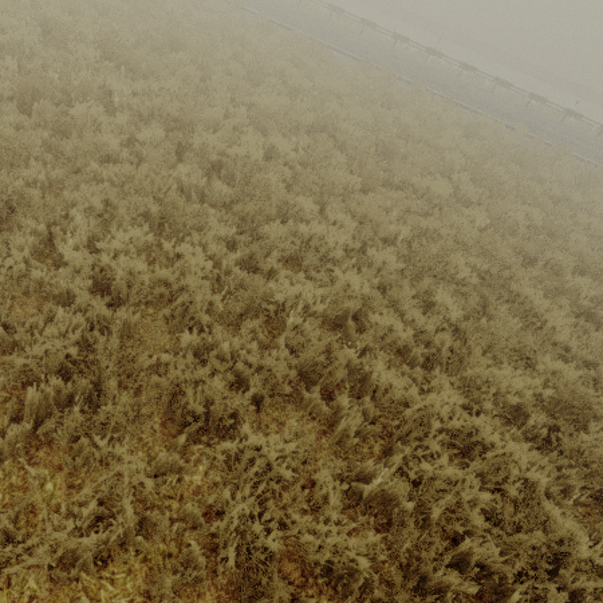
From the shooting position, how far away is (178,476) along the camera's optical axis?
11.3ft

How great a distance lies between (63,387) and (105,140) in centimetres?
402

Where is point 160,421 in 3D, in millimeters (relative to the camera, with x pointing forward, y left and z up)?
(3667, 1233, -1022)

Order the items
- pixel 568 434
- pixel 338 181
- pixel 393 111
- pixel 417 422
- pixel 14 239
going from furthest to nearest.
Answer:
pixel 393 111, pixel 338 181, pixel 568 434, pixel 417 422, pixel 14 239

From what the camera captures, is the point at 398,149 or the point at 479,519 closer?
the point at 479,519

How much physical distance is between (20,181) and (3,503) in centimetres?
344

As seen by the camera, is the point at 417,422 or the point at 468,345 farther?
the point at 468,345

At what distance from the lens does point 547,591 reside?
3820mm

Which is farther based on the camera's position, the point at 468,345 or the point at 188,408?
the point at 468,345

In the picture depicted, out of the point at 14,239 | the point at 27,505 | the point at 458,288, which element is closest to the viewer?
the point at 27,505

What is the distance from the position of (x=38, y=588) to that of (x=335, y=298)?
3821 mm

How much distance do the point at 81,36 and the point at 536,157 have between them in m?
13.9

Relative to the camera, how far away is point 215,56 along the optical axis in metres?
11.1

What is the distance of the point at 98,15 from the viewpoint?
9987mm

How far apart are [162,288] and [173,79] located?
5.45m

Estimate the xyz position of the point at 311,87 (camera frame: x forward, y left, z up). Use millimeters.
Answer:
(12311, -259, 6339)

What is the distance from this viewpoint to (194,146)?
21.2 ft

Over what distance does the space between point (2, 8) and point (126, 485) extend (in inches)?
381

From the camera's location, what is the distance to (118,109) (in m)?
6.87

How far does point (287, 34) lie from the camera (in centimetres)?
1743

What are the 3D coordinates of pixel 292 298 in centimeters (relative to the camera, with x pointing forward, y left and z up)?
(519, 13, 6)

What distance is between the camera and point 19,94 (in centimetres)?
593

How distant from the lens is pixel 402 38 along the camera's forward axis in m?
23.6
